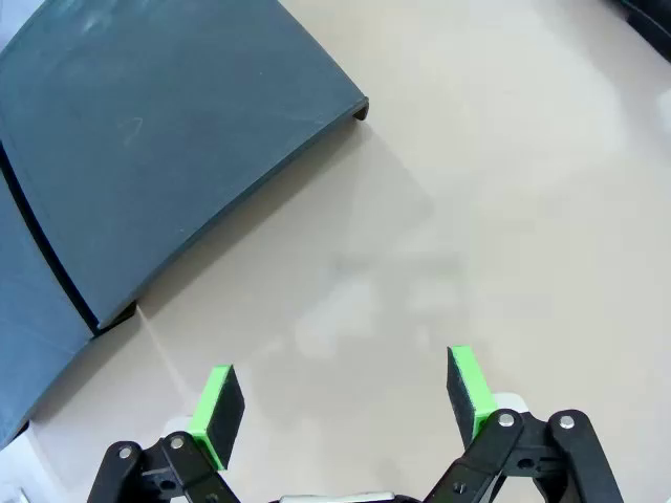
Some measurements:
Q: Estimate depth: the spot at (x=529, y=186).
A: 23.5 cm
Q: Distance from camera to the spot at (x=158, y=89): does it exceed 10 cm?
A: Yep
Q: From the spot at (x=158, y=89), how far is the spot at (x=529, y=186)?
A: 24.6 cm
Q: What distance separates the spot at (x=426, y=395) from the camera?
A: 23.3 cm
Q: depth from camera for the spot at (x=135, y=433)
A: 26.3 cm
Q: whether the spot at (x=371, y=247) is farther from the viewer than the spot at (x=169, y=202)
A: Yep
Q: From this vantage point, how far off is the spot at (x=71, y=67)?
A: 19.0 cm
